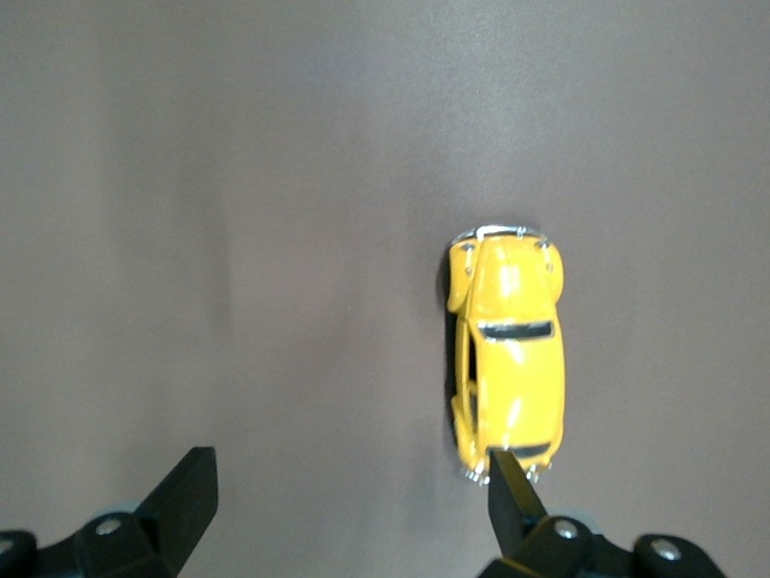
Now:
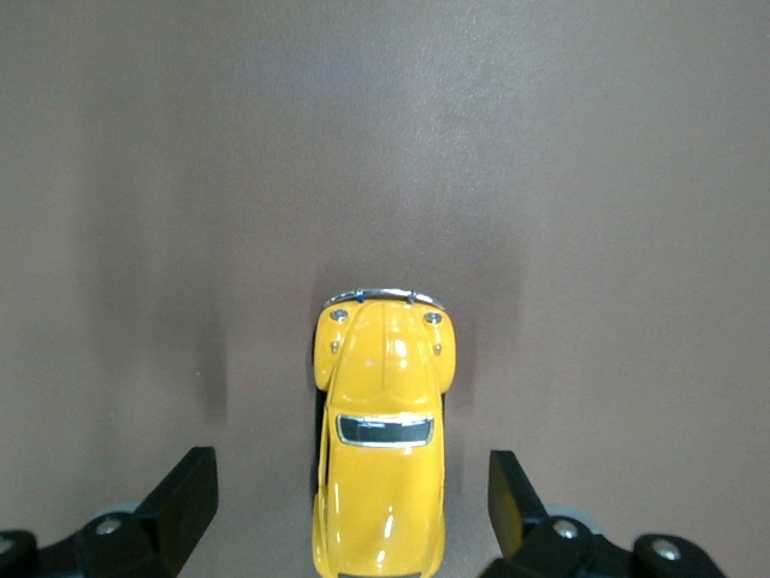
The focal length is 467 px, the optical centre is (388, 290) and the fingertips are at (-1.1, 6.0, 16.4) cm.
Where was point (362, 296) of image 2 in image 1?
[481, 234]
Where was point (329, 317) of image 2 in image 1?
[459, 250]
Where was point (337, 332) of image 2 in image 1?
[468, 261]
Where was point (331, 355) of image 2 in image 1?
[466, 279]
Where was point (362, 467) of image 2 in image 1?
[504, 358]
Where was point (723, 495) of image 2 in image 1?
out of view
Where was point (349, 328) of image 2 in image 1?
[478, 256]
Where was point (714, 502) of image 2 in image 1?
out of view
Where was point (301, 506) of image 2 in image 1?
[439, 412]
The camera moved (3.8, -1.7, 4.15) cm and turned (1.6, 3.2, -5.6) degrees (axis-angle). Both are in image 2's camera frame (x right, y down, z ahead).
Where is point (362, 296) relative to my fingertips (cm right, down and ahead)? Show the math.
Same point in image 1: (481, 234)
Lens distortion: small
Corrected for the turn = (481, 234) rotated by (-1.6, -3.2, 5.6) degrees = (458, 256)
Parallax in x = 458 - 362 = 96 px
Pixels from centre = 458 - 388 = 70 px
Depth = (focal length * move right - pixels from centre * move ahead) / parallax = (467 * 3.8 - 70 * 4.15) / 96 = (1774.6 - 290.5) / 96 = 1484.1 / 96 = 15.5 cm
Right of the camera = (x - centre x) * depth / focal length = (362 - 388) * 15.5 / 467 = -0.9 cm
Down from the camera = (y - centre y) * depth / focal length = (296 - 290) * 15.5 / 467 = 0.2 cm
From the fingertips = (right, down, depth) - fingertips = (-0.9, 0.2, 15.5) - (-1.1, 6.0, 16.4) = (0.2, -5.8, -0.9) cm
Between the fingers? no
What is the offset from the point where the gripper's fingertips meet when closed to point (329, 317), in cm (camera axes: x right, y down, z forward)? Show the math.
Same point in image 1: (459, 250)
Lens distortion: small
Corrected for the turn = (459, 250) rotated by (-1.6, -3.2, 5.6) degrees = (435, 269)
Parallax in x = 435 - 329 = 106 px
Pixels from centre = 435 - 388 = 47 px
Depth = (focal length * move right - pixels from centre * move ahead) / parallax = (467 * 3.8 - 47 * 4.15) / 106 = (1774.6 - 195.05) / 106 = 1579.55 / 106 = 14.9 cm
Right of the camera = (x - centre x) * depth / focal length = (329 - 388) * 14.9 / 467 = -1.9 cm
Down from the camera = (y - centre y) * depth / focal length = (317 - 290) * 14.9 / 467 = 0.9 cm
From the fingertips = (right, down, depth) - fingertips = (-1.9, 0.9, 14.9) - (-1.1, 6.0, 16.4) = (-0.8, -5.1, -1.5) cm
Between the fingers? no
